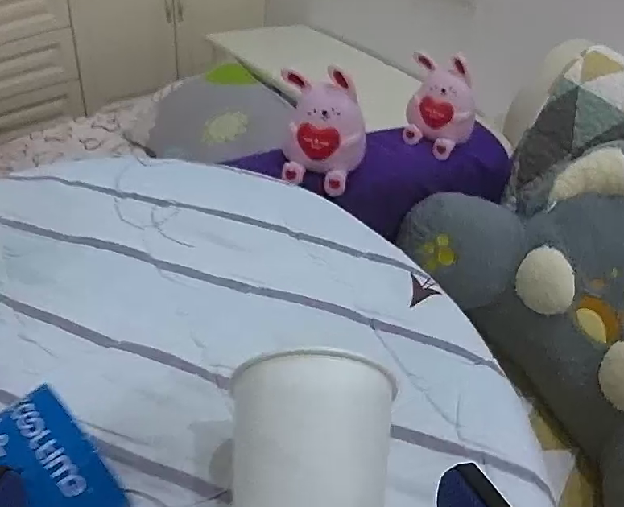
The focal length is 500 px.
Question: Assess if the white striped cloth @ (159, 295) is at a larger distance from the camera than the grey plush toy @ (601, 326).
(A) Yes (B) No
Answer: (B)

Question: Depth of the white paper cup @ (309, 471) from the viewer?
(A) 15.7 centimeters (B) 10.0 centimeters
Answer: (A)

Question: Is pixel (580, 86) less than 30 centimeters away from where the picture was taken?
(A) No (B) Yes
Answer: (A)

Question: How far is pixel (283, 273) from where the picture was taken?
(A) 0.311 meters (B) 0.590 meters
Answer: (A)

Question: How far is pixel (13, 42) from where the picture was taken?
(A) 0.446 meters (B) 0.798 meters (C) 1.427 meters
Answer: (C)

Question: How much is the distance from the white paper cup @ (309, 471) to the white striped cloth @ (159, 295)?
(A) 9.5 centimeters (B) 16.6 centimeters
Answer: (B)

